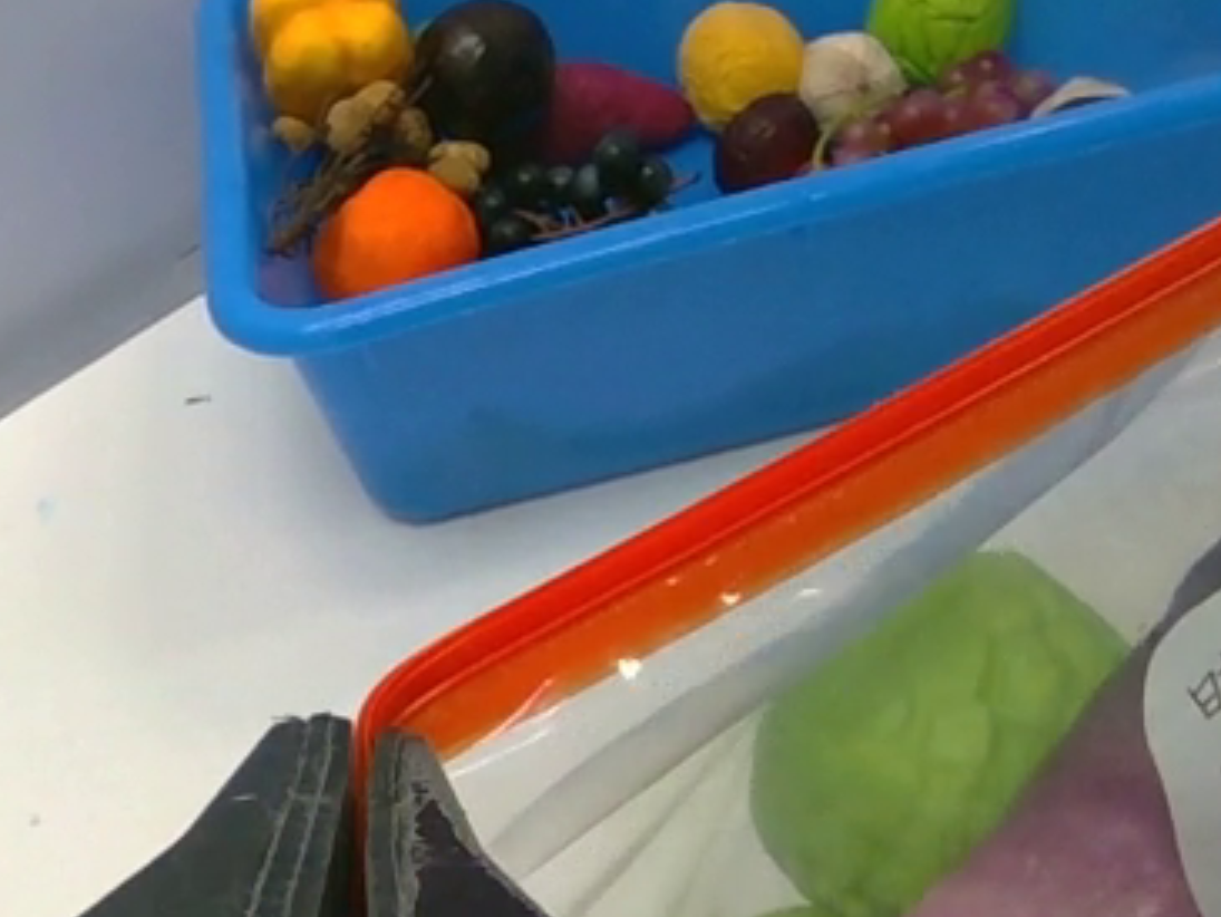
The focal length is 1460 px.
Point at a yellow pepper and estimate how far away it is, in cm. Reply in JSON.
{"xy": [332, 45], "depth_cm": 60.3}
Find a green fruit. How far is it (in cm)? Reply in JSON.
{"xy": [945, 8], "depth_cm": 64.2}
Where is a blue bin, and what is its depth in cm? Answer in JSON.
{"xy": [677, 336], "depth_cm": 49.9}
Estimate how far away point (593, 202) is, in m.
0.621
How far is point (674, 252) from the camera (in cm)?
45.9
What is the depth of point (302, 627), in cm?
55.0
